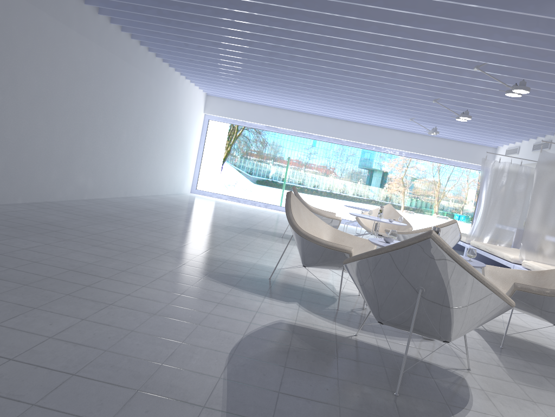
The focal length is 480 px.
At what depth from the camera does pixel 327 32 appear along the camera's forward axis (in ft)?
17.2

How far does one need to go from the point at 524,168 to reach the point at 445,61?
3969mm

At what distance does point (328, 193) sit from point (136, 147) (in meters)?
6.41

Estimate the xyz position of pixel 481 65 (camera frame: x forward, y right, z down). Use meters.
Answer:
(5.24, 2.22, -1.55)

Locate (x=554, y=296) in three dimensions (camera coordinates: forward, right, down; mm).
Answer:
(3131, 1806, 574)

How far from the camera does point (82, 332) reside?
217cm

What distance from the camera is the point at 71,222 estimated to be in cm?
481

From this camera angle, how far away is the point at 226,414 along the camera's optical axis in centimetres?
171

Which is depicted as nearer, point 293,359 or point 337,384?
point 337,384

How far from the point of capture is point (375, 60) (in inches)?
232

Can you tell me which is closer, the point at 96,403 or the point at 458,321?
the point at 96,403

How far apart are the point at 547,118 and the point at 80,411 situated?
306 inches

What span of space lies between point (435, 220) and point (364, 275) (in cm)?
1135

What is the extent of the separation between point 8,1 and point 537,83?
228 inches

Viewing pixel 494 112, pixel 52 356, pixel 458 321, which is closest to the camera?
pixel 52 356

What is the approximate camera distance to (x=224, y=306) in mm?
3001

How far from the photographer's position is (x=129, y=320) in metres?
2.44

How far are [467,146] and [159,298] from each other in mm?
10002

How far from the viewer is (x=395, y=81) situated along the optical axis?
22.6 feet

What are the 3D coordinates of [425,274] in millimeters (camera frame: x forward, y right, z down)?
(2222, 683, 304)

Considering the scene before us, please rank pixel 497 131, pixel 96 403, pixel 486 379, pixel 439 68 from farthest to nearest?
1. pixel 497 131
2. pixel 439 68
3. pixel 486 379
4. pixel 96 403

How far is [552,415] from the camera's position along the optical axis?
2.28 meters

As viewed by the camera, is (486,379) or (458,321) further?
(486,379)
